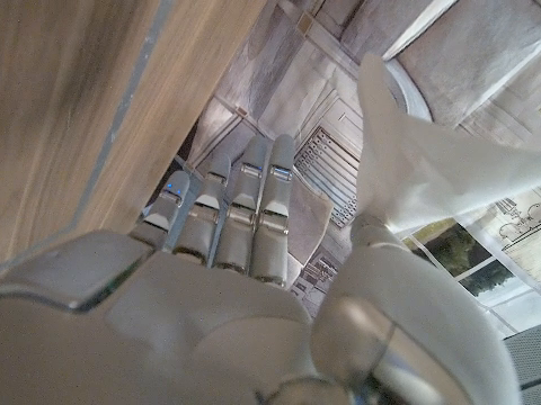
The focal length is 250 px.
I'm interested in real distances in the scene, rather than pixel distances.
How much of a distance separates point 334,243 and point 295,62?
375 millimetres

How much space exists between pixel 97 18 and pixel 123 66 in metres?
0.06

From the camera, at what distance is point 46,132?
0.20m

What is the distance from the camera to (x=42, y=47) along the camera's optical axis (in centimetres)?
15.7

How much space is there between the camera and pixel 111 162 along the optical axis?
0.33 metres

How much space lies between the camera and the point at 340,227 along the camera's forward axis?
1.924 feet

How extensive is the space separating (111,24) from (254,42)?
33.5 centimetres

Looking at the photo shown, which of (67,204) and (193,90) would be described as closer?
(67,204)

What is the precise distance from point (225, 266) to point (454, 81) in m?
0.52

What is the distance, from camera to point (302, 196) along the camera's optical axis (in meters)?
0.58

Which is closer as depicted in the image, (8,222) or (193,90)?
(8,222)

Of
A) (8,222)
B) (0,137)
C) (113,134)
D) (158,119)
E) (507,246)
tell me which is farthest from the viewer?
(507,246)

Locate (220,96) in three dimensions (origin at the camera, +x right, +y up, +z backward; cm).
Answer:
(-10.2, 19.7, -50.6)

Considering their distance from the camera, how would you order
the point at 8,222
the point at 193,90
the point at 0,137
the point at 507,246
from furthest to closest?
the point at 507,246 > the point at 193,90 > the point at 8,222 > the point at 0,137

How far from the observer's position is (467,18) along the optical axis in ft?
1.33

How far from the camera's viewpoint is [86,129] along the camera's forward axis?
244mm

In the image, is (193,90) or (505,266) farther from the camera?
(505,266)

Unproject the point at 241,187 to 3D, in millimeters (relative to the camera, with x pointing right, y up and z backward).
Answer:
(-16, 8, -138)

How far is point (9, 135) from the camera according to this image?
17.5 cm

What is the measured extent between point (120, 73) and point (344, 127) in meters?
0.38

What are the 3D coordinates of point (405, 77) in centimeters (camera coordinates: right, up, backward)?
(23.2, 20.0, -44.9)

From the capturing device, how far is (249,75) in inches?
19.56

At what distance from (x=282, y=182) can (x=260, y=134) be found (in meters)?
0.42
